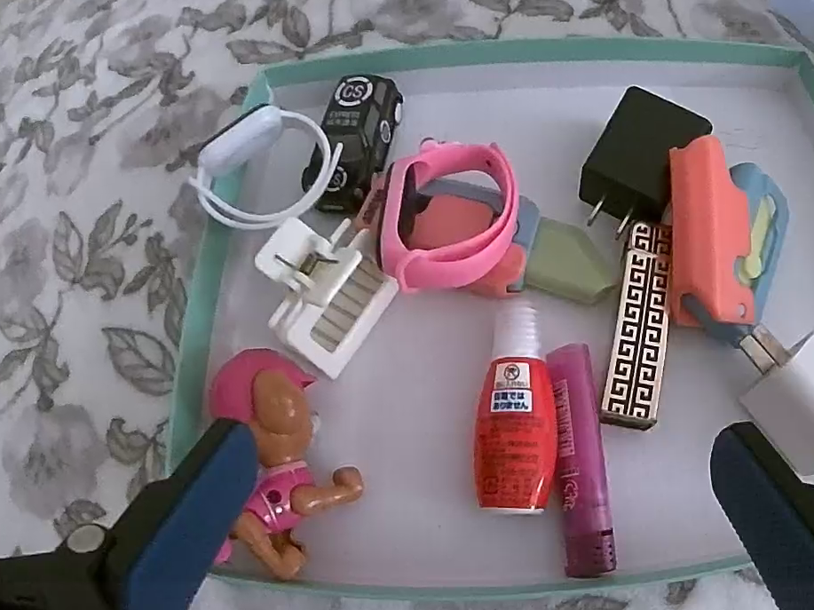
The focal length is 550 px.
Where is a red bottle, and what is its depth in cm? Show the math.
Location: (516, 421)
Edges: (478, 405), (554, 405)
Span in pixels = 554 − 478 = 76 px
True span ≈ 2.5 cm
Depth = focal length × true span ÷ span in pixels = 550 × 2.5 ÷ 76 = 18.1 cm
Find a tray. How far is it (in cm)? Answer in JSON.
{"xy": [398, 416], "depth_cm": 19.6}
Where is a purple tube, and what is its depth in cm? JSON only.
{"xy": [590, 549], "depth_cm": 15.6}
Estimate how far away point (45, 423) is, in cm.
19.9
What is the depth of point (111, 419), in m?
0.20
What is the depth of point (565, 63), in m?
0.26
